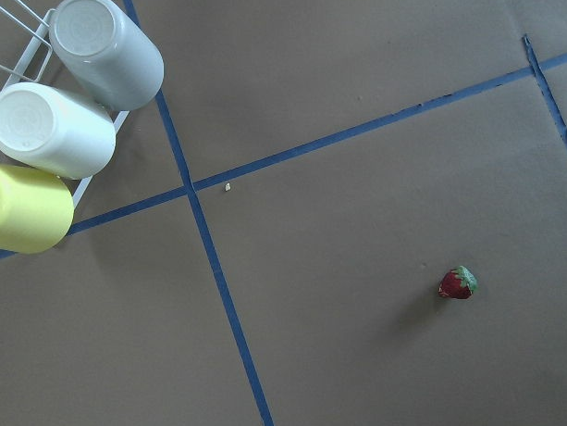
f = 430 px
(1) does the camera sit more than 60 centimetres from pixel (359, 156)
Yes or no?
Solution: No.
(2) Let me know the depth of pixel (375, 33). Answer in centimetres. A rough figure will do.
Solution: 47 centimetres.
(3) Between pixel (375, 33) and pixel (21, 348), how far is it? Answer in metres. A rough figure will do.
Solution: 0.50 metres.
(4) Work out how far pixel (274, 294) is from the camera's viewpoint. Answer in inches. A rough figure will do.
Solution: 18 inches.
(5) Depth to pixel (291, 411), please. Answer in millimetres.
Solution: 433 millimetres.
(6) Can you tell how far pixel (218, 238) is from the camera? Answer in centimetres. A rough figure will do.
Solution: 45 centimetres.
